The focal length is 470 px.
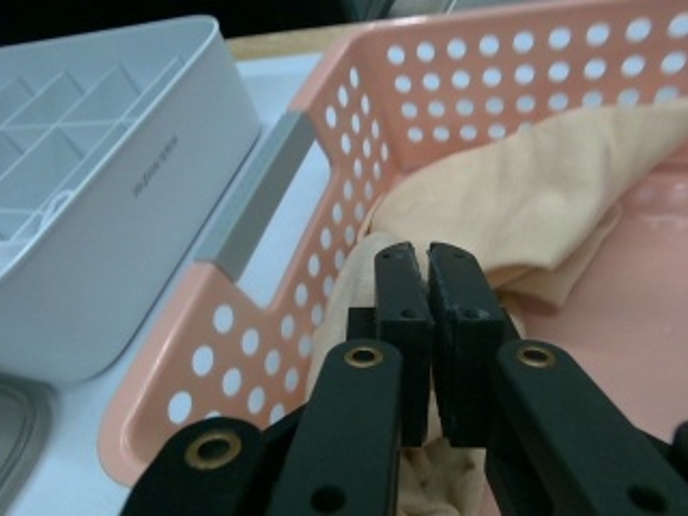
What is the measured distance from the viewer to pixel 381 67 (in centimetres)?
23.3

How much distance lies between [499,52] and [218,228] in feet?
0.48

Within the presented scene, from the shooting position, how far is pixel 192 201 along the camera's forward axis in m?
0.29

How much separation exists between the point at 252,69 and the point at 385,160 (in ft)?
0.76

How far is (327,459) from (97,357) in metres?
0.23

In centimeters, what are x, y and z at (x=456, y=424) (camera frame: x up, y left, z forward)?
(-2.9, -2.0, 7.9)

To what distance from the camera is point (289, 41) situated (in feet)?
1.59

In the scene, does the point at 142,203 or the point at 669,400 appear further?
the point at 142,203

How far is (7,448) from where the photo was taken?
23.9cm

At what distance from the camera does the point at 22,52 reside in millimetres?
412

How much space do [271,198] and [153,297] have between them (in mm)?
131

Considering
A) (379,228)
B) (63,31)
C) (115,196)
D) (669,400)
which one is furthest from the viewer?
(63,31)

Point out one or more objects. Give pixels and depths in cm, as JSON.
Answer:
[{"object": "cloth", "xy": [532, 205], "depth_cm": 18.1}]

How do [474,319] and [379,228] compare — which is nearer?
[474,319]

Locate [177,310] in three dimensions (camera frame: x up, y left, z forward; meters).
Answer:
(-0.016, 0.050, 0.147)

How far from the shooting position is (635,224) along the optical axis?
201 millimetres

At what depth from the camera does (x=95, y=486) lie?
215 millimetres

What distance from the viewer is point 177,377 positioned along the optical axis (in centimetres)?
14.1
